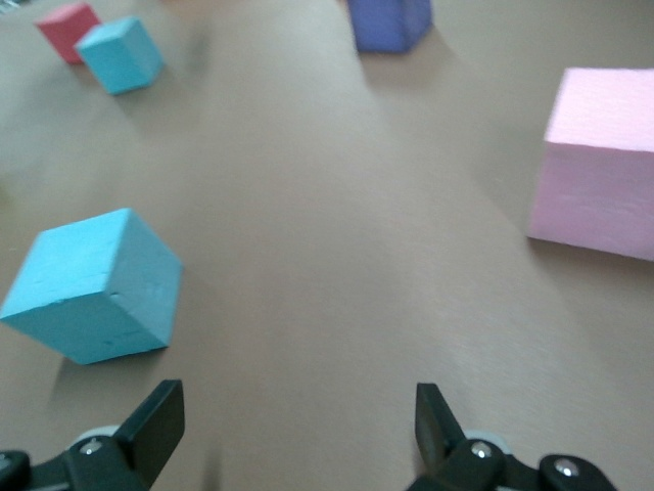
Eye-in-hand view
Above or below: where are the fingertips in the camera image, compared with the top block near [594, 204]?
below
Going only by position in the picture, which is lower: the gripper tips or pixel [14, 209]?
the gripper tips
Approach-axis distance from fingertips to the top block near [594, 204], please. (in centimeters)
2.6 centimeters
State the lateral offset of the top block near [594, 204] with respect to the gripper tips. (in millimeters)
134 millimeters to the right
